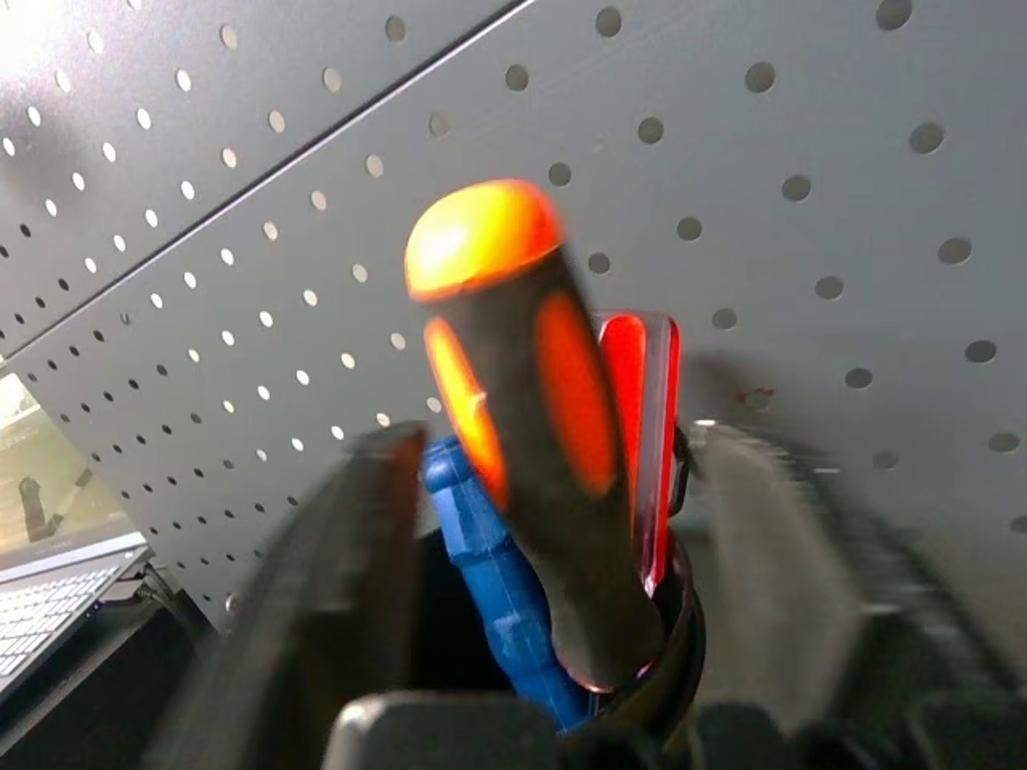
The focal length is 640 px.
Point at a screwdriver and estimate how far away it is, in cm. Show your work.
Pixel: (522, 380)
Edges: (471, 459), (615, 415)
Size in the image = √((615 − 471)² + (459 − 415)²) = 151 px
True size ≈ 2.3 cm
Depth = focal length × true size ÷ size in the image = 640 × 2.3 ÷ 151 = 9.7 cm
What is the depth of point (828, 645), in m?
0.069
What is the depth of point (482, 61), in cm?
16.6
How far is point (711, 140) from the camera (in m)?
0.151
